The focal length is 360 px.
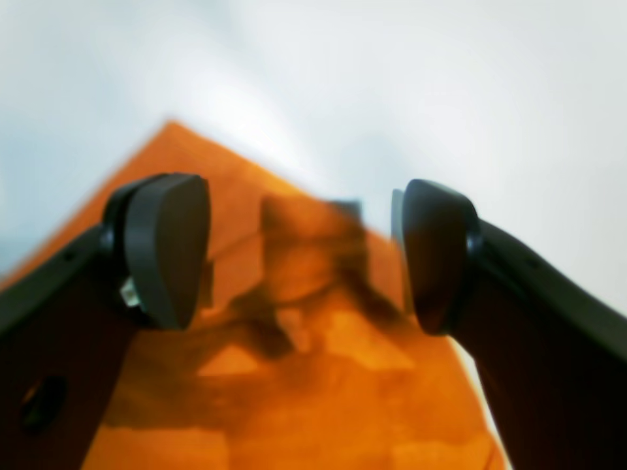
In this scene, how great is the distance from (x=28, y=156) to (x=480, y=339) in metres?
0.151

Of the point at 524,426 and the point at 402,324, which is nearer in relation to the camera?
the point at 524,426

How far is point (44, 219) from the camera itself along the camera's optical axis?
12.4cm

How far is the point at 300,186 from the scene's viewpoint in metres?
0.135

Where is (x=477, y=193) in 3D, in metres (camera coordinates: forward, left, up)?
(0.144, -0.065, 0.016)

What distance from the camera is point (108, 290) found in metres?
0.076

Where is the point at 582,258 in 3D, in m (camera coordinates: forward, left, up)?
(0.154, -0.113, -0.010)

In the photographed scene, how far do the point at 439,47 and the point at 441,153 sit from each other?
0.127 feet

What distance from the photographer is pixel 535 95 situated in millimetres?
143

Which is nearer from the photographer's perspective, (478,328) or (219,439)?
(478,328)

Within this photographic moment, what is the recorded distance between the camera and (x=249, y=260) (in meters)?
0.136

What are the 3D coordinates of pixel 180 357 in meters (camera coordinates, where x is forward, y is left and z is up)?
(0.135, 0.051, -0.047)

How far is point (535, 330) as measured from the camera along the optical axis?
6.3cm

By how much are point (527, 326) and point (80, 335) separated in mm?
83

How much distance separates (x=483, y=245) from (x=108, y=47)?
134 mm

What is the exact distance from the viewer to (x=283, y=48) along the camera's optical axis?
0.129 metres

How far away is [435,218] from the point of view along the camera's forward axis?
9.0cm

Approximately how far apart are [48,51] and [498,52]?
0.534 feet

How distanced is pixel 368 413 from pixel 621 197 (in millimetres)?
138

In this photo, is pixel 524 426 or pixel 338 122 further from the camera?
pixel 338 122

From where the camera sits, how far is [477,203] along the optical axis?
145 mm
